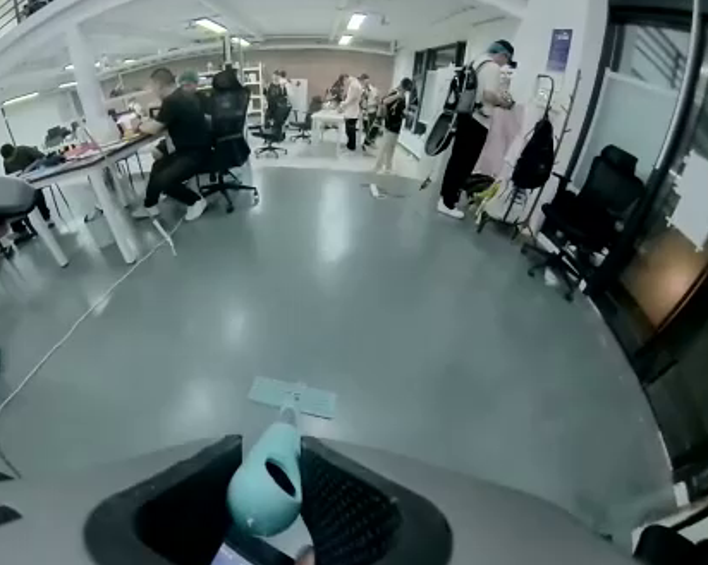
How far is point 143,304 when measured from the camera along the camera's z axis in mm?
1144

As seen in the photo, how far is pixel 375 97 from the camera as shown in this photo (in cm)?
417.5

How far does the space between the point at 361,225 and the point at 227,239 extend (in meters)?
1.100

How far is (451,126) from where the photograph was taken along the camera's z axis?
2.251 meters

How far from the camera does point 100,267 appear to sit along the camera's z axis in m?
1.293

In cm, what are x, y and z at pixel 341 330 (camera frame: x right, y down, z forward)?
(-6.0, 24.2, 130.9)

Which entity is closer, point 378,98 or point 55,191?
point 55,191

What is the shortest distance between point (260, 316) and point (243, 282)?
0.299 metres

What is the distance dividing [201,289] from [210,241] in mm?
540

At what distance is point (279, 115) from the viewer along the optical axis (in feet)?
12.950

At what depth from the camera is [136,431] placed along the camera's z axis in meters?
0.679

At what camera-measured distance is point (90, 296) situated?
108.8 centimetres

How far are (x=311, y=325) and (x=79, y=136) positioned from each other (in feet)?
7.095

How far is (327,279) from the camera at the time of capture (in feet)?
5.225

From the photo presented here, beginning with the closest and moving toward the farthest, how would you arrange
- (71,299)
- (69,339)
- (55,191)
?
(69,339), (71,299), (55,191)

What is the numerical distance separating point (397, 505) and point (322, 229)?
81.82 inches

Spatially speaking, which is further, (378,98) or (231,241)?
(378,98)

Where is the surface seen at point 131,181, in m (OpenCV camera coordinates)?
(-2.488, -1.282, 2.223)

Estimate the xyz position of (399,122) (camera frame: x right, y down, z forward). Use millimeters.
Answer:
(776, -2395, 3756)

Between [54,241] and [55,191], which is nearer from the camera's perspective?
[54,241]

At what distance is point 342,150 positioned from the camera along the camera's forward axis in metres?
4.479

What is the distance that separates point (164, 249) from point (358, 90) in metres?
4.271

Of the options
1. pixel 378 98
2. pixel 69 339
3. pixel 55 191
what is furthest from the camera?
pixel 378 98
